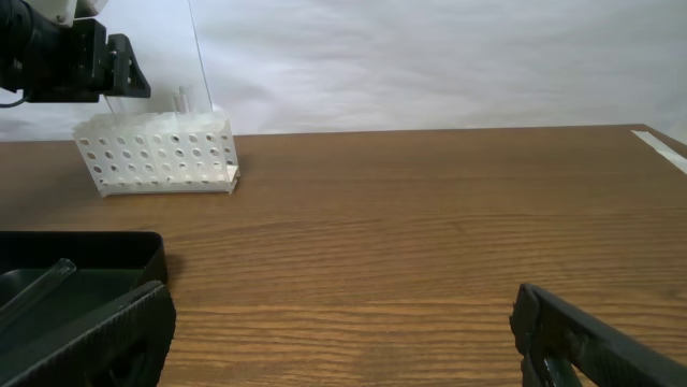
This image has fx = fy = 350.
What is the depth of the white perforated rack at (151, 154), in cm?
42.8
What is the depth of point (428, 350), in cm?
26.7
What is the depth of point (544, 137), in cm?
58.5
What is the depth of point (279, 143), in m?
0.588
